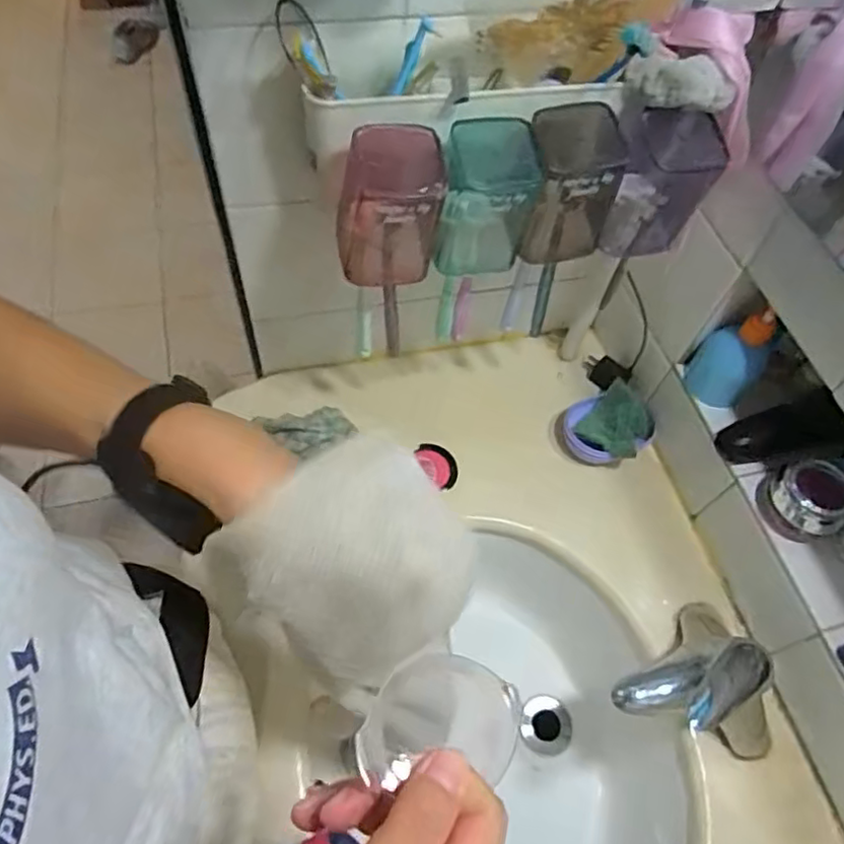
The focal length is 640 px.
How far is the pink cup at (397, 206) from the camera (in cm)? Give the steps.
Edges: (404, 124), (375, 287)
True size ≈ 12.2 cm
Apparent size = √((404 − 375)² + (287 − 124)²) = 166 px
Depth = focal length × true size / apparent size = 640 × 12.2 / 166 = 47.0 cm
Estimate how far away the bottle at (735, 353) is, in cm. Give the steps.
Edges: (772, 312), (694, 400)
True size ≈ 11.7 cm
Apparent size = √((772 − 694)² + (400 − 312)²) = 118 px
Depth = focal length × true size / apparent size = 640 × 11.7 / 118 = 63.5 cm
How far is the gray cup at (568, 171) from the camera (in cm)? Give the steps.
Edges: (582, 102), (566, 261)
True size ≈ 12.4 cm
Apparent size = √((582 − 566)² + (261 − 102)²) = 160 px
Depth = focal length × true size / apparent size = 640 × 12.4 / 160 = 49.6 cm
